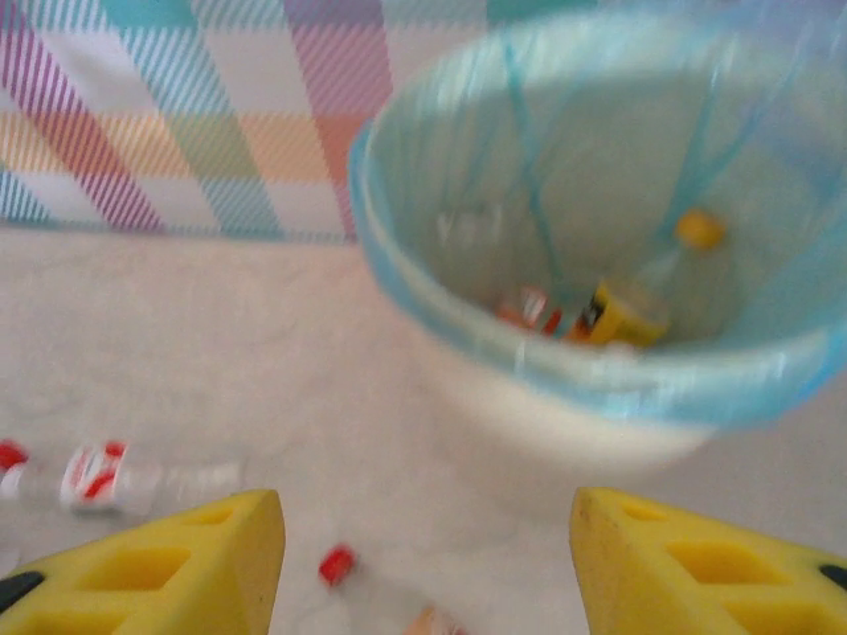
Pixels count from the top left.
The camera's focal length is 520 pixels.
**Question:** Would a gripper starting at the left edge of the image have more or less risk of hitting the yellow-labelled bottle located at (622, 311) than one at the right edge?
**Answer:** Less

**Question:** If the gripper's shell got scuffed by the yellow-labelled bottle located at (622, 311), which side, right or left in the camera's view, would the scuff least likely be on?
**Answer:** Left

